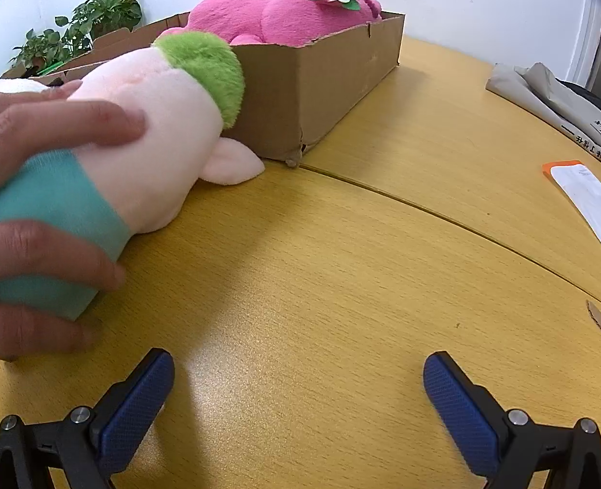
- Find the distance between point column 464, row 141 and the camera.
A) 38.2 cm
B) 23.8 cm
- B) 23.8 cm
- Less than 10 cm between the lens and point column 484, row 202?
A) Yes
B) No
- B) No
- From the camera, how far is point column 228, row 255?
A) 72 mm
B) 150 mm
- B) 150 mm
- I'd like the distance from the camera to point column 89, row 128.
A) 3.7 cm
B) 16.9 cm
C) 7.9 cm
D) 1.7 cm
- C) 7.9 cm
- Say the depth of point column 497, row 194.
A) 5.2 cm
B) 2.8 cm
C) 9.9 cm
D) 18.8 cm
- D) 18.8 cm
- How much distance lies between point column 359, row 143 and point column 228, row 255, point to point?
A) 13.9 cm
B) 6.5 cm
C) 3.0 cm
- A) 13.9 cm
